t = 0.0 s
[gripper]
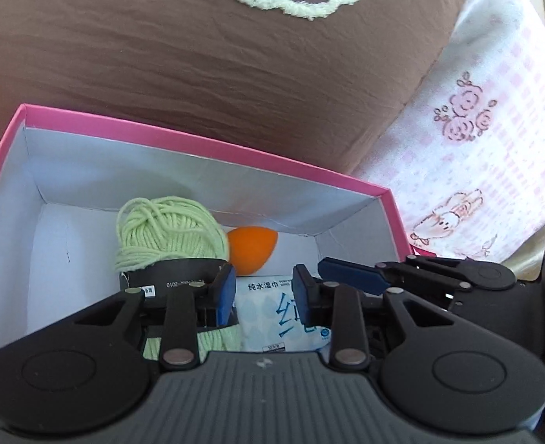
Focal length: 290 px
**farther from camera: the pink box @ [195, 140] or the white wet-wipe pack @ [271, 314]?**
the white wet-wipe pack

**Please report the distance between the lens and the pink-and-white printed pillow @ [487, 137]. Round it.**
11 inches

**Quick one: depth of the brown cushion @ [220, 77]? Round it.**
6 inches

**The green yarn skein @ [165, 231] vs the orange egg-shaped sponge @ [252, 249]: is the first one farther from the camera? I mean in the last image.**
nope

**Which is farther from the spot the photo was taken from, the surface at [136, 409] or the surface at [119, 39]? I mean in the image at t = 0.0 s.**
the surface at [119, 39]

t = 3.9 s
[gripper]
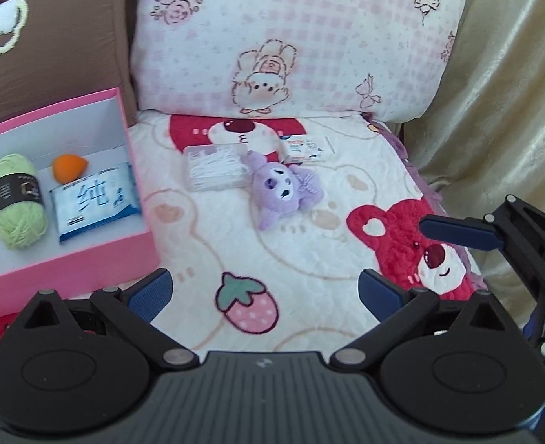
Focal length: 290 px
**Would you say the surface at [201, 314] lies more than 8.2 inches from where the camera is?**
yep

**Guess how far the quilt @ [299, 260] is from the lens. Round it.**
15 inches

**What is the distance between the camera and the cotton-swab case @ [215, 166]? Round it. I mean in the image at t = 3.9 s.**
15 inches

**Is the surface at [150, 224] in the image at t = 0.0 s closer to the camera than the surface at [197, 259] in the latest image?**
yep

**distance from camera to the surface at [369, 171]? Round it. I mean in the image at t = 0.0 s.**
13 inches

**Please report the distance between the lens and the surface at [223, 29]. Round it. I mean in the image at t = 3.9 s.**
13 inches

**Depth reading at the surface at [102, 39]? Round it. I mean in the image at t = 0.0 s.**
5 inches

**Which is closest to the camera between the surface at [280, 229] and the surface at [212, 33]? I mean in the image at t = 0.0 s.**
the surface at [212, 33]

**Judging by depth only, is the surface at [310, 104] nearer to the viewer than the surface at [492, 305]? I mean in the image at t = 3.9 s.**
nope

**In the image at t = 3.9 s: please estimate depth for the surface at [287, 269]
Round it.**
14 inches

